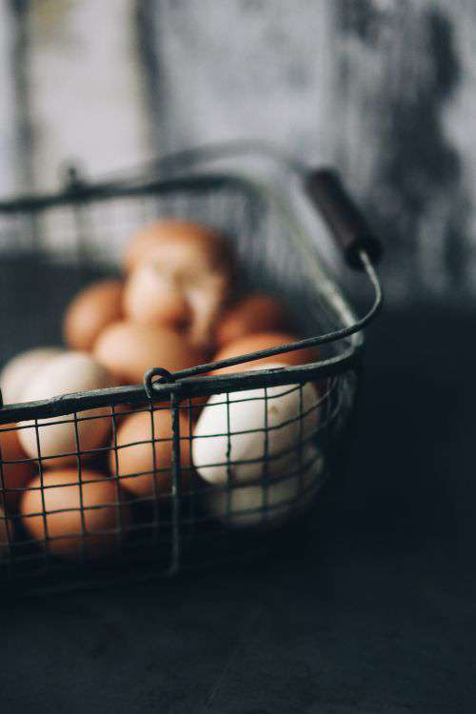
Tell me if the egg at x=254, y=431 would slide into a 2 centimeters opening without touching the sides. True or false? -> False.
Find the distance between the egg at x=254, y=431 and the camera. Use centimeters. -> 44.5
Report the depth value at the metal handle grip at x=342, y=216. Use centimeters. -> 49.8
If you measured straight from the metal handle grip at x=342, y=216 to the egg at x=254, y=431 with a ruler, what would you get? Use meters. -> 0.118
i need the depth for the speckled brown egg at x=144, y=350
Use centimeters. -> 51.1
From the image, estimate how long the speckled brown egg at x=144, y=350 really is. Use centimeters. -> 5.4
